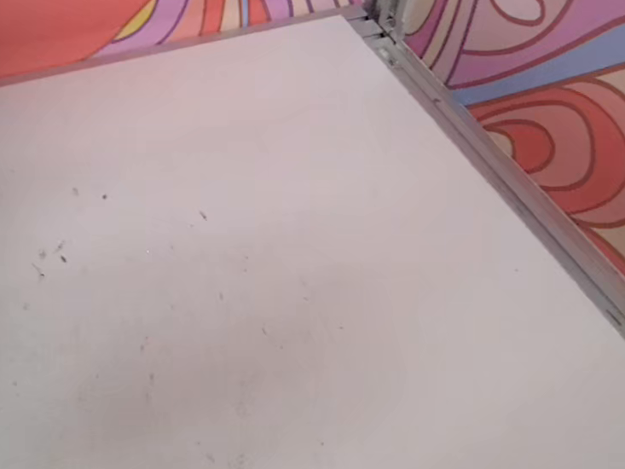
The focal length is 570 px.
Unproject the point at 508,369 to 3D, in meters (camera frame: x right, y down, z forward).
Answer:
(0.105, 0.069, 0.353)

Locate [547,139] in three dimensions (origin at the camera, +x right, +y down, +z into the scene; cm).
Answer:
(18.2, -7.3, 50.2)

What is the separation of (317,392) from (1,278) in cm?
20.2

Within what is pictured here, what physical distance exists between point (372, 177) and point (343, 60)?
13.4 centimetres

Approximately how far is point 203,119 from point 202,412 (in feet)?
0.727

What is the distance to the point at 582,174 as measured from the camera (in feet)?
1.578

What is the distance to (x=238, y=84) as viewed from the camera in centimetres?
47.3

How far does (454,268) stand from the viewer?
1.281 ft

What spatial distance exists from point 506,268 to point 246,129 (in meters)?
0.202

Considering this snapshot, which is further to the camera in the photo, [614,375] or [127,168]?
[127,168]

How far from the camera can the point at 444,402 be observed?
33.3 centimetres

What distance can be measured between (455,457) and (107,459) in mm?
176

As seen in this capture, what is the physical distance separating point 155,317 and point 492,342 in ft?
0.644

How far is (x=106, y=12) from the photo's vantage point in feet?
1.558

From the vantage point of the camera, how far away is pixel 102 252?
13.88 inches

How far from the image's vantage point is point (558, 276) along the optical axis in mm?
398

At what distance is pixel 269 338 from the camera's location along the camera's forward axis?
338mm

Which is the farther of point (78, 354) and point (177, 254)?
point (177, 254)

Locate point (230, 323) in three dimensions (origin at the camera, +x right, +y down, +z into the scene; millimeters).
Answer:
(-51, 48, 338)

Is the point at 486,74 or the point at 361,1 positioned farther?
the point at 361,1

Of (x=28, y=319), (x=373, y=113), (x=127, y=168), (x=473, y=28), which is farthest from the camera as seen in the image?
(x=473, y=28)

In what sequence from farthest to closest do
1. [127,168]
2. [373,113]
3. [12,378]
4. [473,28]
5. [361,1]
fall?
[361,1], [473,28], [373,113], [127,168], [12,378]

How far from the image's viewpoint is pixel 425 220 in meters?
0.411
